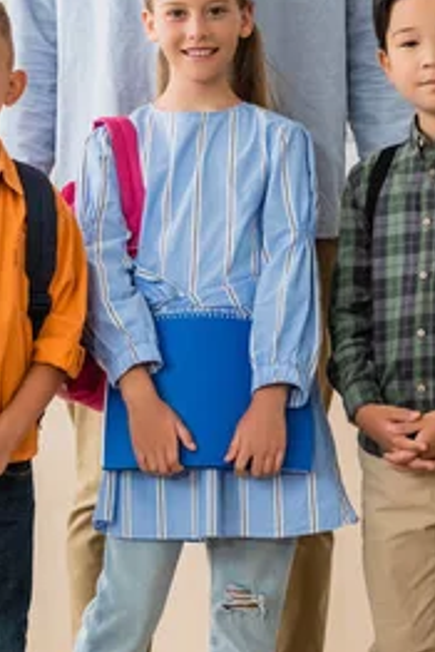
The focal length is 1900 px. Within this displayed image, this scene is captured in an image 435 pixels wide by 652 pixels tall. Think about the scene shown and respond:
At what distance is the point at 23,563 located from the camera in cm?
228

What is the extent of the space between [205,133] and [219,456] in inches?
15.6

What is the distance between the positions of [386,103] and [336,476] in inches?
22.4

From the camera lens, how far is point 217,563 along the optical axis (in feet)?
7.77

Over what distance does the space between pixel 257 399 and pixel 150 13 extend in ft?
1.64

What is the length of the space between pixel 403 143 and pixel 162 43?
335 millimetres

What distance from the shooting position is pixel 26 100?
2673 millimetres

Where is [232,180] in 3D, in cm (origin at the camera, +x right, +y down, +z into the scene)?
(2, -18, 234)

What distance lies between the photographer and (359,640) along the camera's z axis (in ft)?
11.1

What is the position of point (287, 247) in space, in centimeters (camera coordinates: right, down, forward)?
(8, -10, 232)

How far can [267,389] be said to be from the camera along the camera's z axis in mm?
2287

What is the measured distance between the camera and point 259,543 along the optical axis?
2.35 meters

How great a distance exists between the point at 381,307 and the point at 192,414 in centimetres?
27

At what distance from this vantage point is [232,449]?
2.29m

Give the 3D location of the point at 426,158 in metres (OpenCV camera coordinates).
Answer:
(0.26, -0.21, 2.35)

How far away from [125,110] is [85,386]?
396 millimetres

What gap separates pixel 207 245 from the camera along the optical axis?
2.33 metres

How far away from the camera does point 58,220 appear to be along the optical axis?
7.50 ft
